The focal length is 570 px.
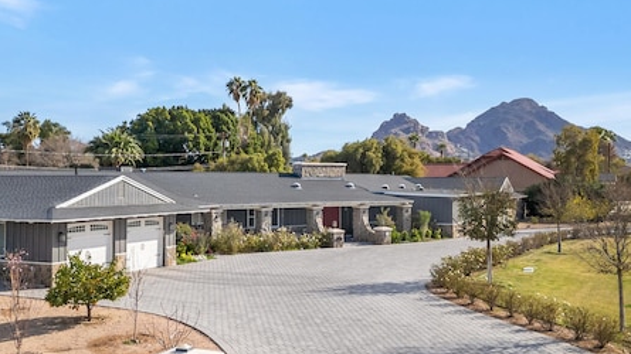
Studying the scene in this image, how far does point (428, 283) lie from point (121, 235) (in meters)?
12.8

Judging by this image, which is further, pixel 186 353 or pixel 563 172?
pixel 563 172

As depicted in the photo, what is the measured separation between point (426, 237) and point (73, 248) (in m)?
25.2

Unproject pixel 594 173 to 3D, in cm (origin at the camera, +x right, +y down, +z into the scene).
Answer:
(2892, -35, 6059)

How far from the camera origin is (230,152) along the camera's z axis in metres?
76.4

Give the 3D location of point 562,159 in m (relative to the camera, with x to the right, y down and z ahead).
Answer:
(26.24, -1.88, 62.07)

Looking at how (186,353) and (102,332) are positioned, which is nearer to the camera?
(186,353)

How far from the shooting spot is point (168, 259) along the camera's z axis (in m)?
25.8

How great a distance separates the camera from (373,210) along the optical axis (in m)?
40.6

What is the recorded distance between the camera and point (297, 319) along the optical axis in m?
16.4

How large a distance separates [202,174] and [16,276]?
75.9ft

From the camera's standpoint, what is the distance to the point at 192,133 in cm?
7229

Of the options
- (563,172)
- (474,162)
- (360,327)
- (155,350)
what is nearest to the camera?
(155,350)

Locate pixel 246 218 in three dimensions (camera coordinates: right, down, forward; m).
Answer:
(-4.25, 2.55, 34.19)

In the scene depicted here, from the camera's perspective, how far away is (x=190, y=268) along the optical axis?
25.5 m

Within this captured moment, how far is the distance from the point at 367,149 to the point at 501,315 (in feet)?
160

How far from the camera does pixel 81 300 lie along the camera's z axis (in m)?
15.0

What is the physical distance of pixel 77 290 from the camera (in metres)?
14.9

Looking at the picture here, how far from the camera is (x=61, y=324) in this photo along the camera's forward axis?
601 inches

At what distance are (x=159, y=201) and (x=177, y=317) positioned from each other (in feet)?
35.0

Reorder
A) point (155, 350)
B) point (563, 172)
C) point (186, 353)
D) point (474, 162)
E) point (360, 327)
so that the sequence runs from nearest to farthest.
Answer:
point (186, 353) → point (155, 350) → point (360, 327) → point (563, 172) → point (474, 162)

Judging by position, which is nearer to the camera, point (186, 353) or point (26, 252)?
point (186, 353)

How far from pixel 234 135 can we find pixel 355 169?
20309 mm
